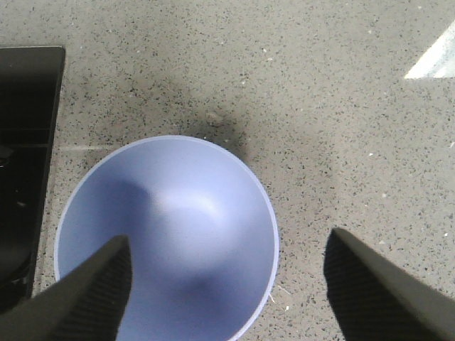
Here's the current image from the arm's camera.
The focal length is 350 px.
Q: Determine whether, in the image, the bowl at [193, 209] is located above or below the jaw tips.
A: above
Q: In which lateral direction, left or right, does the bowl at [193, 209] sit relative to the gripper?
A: left
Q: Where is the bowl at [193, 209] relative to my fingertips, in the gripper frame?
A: left: 1.2 inches; down: 2.8 inches; forward: 6.6 inches
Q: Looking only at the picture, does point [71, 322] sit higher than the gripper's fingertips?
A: no
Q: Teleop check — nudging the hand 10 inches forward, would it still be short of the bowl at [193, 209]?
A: no
